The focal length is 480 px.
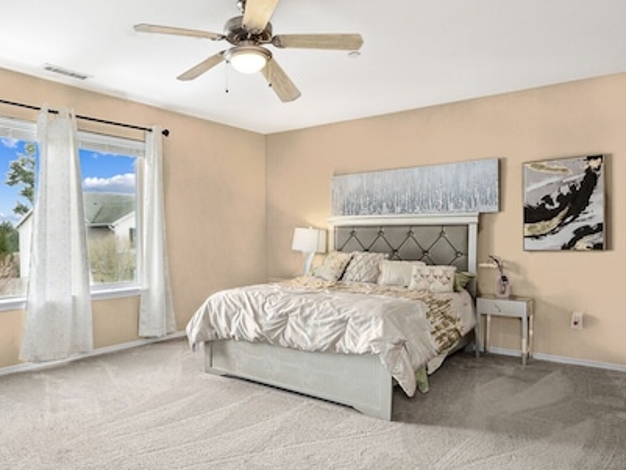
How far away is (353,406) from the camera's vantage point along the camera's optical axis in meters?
3.33

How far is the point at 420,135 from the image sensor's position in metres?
5.54

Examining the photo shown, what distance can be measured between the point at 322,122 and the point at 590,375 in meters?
3.95

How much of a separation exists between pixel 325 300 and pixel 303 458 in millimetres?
1228

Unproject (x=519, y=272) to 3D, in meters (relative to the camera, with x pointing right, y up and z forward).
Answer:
(2.01, -0.37, 4.92)

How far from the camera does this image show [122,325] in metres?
4.93

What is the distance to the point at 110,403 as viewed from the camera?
3362 mm

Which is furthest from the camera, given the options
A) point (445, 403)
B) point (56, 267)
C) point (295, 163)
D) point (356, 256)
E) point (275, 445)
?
point (295, 163)

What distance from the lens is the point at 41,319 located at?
409cm

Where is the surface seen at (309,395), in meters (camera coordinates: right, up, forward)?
(-0.03, -1.20, 3.58)

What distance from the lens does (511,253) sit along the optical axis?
4.97 metres

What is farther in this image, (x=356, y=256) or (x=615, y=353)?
(x=356, y=256)

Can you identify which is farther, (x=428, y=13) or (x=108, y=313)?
(x=108, y=313)

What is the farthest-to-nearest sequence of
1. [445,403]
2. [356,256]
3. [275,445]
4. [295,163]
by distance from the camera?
[295,163], [356,256], [445,403], [275,445]

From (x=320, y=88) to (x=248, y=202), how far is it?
223cm

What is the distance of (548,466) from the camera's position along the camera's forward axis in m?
2.62

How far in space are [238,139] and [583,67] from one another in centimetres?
386

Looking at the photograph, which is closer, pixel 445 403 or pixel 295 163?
pixel 445 403

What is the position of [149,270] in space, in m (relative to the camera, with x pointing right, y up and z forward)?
(-1.79, -0.39, 5.12)

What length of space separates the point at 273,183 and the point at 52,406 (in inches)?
164

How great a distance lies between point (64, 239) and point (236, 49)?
8.64 feet

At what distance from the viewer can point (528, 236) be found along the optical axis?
4833 millimetres

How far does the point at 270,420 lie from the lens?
314 cm
